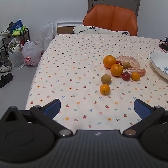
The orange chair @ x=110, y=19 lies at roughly 0.916 m from the camera.
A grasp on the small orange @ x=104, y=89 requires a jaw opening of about 0.026 m.
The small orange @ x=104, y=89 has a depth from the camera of 0.265 m.
